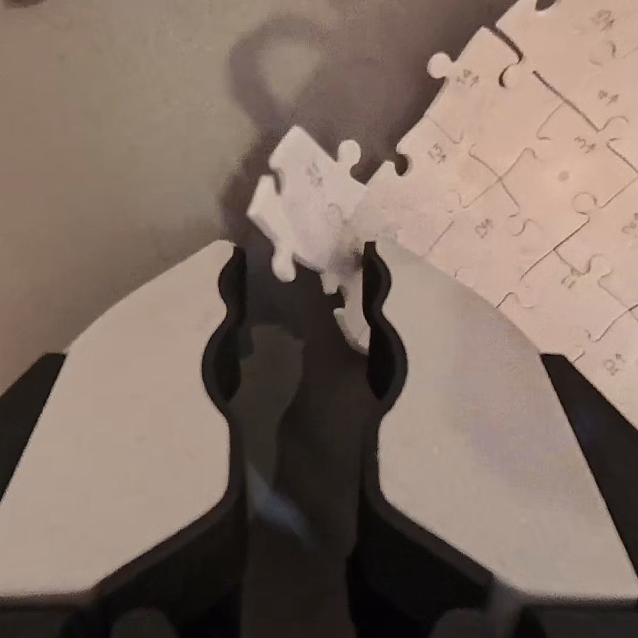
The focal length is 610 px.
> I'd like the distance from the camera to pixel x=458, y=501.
It's roughly 7.2 cm from the lens.
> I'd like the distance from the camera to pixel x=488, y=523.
It's roughly 7.0 cm from the lens.
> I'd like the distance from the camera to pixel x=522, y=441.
It's roughly 8.0 cm from the lens.
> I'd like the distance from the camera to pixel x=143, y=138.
It's roughly 14.1 cm from the lens.
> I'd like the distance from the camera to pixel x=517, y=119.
It's roughly 13.6 cm from the lens.
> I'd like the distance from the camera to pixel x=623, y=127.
It's roughly 12.7 cm from the lens.
